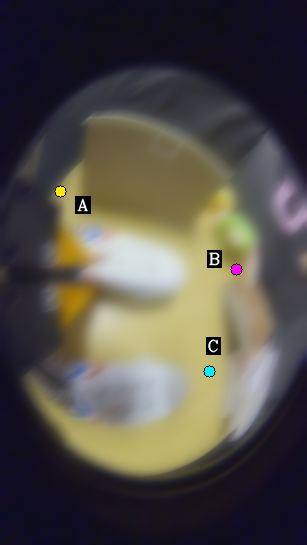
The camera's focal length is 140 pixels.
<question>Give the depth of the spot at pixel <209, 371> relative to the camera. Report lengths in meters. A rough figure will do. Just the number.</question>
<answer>0.17</answer>
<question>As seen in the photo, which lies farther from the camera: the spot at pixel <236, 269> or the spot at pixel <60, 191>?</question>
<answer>spot at pixel <236, 269></answer>
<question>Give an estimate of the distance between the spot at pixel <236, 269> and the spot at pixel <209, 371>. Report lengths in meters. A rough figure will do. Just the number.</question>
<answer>0.28</answer>
